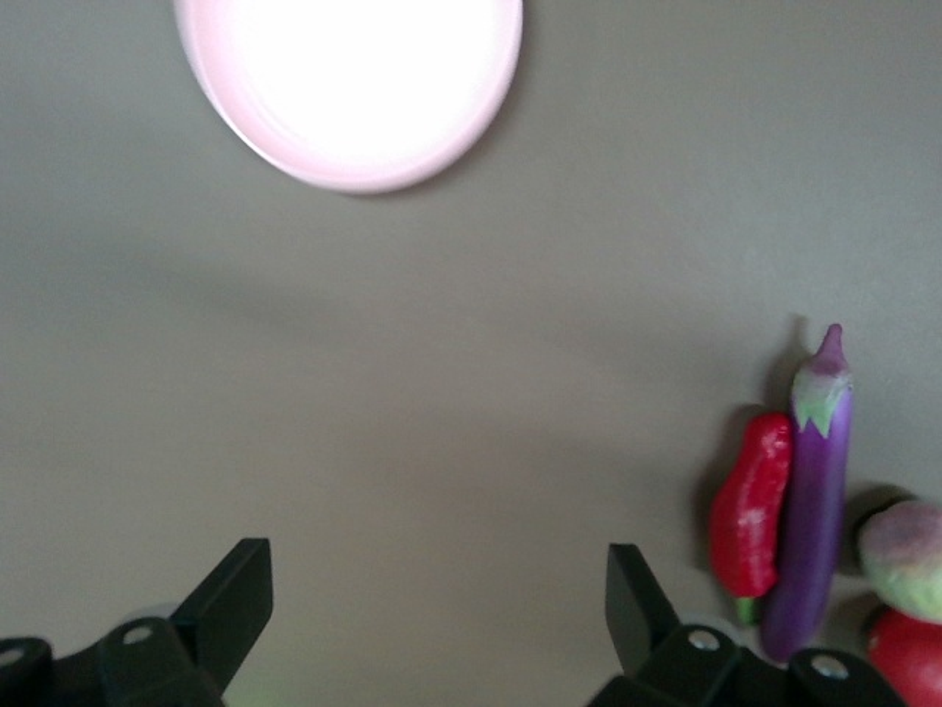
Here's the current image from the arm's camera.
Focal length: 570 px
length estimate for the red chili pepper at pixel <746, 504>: 134 mm
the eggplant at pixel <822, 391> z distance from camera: 363 mm
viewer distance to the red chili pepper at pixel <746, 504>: 390 mm
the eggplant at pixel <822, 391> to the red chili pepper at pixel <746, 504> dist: 91 mm
